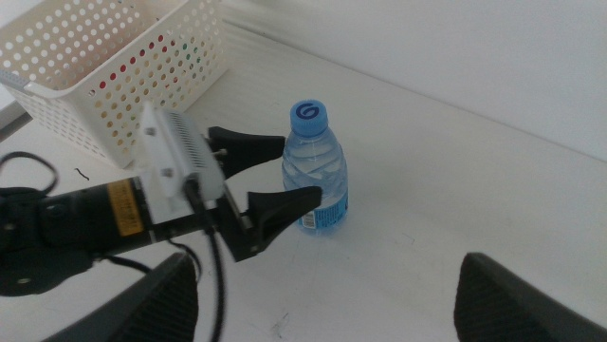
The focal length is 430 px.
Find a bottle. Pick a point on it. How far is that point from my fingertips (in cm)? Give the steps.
Where the fingertips would meet: at (323, 289), depth ~ 11.9 cm
Bottle: at (316, 171), depth ~ 38.4 cm
Forward = object depth - fingertip depth = 38.4 - 11.9 = 26.5 cm
Right of the fingertips ~ 1.0 cm
Down from the fingertips ~ -3.4 cm
Distance = sqrt(forward**2 + right**2 + down**2) = sqrt(26.5**2 + 1.0**2 + (-3.4)**2) = 26.7 cm
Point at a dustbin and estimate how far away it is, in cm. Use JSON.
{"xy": [114, 76], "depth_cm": 48.0}
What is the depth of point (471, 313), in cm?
10.8
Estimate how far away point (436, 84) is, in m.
0.58
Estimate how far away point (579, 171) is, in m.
0.50
